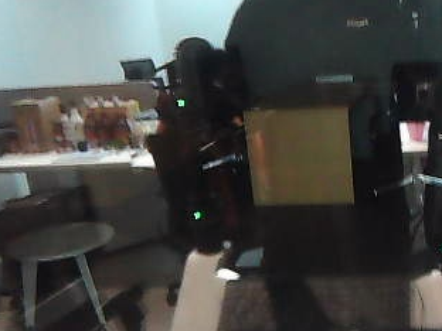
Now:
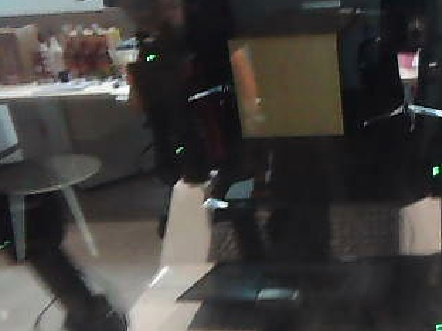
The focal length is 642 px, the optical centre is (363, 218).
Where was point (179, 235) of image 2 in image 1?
[190, 305]
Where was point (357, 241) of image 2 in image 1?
[367, 313]
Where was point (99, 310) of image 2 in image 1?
out of view
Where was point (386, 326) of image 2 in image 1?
out of view
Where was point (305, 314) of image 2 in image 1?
out of view
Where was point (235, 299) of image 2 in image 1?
out of view
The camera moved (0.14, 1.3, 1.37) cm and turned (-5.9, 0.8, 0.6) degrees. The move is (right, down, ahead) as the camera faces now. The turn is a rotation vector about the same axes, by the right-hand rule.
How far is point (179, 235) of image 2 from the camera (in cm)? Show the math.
Match in image 1: (190, 305)
Lens distortion: small
With the camera's turn undone = (190, 305) rotated by (5.9, -0.8, -0.6) degrees = (182, 240)
Parallax in y = 240 - 235 = 5 px, too small to triangulate
Depth by eye: about 151.9 cm
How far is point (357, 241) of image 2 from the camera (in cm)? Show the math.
Match in image 1: (367, 313)
Lens distortion: small
With the camera's turn undone = (367, 313) rotated by (5.9, -0.8, -0.6) degrees = (359, 246)
Parallax in y = 246 - 241 = 5 px, too small to triangulate
Depth by eye: about 148.0 cm
